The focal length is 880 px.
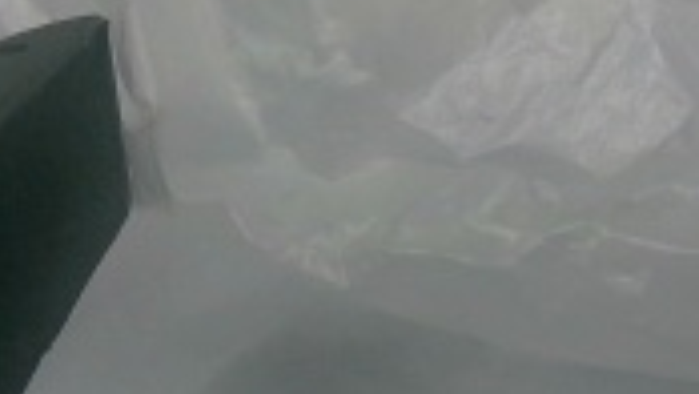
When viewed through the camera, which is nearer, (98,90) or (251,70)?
(98,90)

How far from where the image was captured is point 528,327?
0.105 meters

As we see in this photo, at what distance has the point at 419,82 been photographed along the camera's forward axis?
0.127 m

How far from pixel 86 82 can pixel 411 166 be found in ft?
0.150

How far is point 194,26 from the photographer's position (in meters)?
0.140

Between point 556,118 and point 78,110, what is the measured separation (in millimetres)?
64

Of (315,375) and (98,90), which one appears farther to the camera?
(315,375)

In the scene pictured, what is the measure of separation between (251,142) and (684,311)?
6.3 centimetres

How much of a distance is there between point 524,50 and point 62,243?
0.072 m

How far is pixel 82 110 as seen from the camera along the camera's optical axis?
0.090 meters

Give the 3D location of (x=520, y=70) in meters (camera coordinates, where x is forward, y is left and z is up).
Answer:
(0.125, -0.025, 0.019)

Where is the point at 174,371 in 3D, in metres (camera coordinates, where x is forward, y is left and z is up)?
(0.124, 0.023, -0.023)

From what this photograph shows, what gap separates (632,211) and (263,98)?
5.6 centimetres

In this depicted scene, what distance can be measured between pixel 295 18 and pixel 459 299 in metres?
0.055

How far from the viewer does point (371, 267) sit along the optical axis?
0.112 m

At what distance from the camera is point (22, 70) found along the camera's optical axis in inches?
3.40

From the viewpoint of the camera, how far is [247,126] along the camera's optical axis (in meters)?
0.129

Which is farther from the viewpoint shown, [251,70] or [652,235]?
[251,70]

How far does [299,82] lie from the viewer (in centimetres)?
13.2

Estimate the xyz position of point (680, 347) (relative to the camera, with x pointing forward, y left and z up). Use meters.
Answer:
(0.102, -0.039, -0.018)

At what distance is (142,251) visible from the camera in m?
0.129
